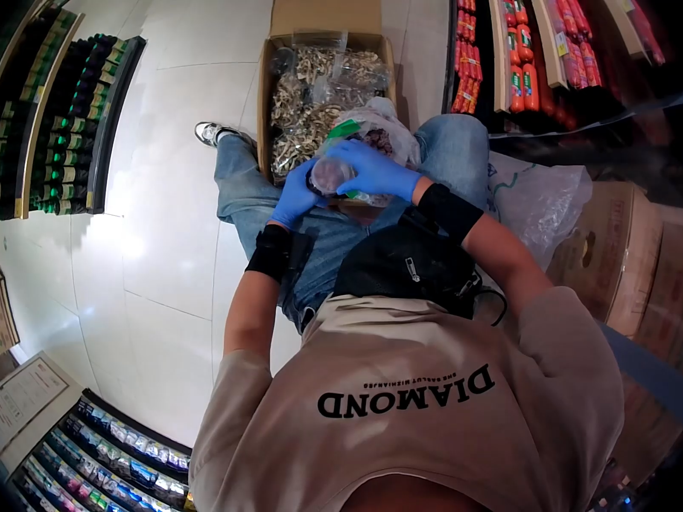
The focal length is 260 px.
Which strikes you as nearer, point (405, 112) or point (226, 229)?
point (405, 112)

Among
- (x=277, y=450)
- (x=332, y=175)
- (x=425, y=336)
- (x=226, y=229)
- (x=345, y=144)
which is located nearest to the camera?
(x=277, y=450)

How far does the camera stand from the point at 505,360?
0.701 ft

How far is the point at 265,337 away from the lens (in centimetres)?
40.3

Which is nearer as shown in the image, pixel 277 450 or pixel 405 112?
pixel 277 450

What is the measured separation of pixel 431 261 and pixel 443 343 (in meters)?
0.16

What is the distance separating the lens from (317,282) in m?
0.49

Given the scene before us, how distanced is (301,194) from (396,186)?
0.20 metres

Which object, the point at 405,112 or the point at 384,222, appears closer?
the point at 384,222

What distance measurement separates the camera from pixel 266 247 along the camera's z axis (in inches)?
18.90

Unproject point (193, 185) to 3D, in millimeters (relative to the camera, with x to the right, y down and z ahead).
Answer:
(-627, -302, 964)

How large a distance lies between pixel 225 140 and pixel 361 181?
0.61 metres

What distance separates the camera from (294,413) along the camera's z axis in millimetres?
235

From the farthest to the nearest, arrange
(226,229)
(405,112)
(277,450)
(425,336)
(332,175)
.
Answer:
(226,229)
(405,112)
(332,175)
(425,336)
(277,450)

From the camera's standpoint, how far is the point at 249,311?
397 millimetres

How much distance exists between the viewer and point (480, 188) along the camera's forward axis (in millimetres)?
474

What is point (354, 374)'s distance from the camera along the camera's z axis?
0.28 m

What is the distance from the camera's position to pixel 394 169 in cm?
42.4

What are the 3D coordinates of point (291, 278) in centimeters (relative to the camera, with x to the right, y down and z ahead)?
(-9.6, 4.2, 49.6)

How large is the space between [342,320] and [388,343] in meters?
0.08

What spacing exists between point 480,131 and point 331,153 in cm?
33.8

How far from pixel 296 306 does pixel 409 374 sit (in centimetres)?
28.8

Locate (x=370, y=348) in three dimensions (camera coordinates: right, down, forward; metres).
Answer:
(0.040, 0.124, 0.340)
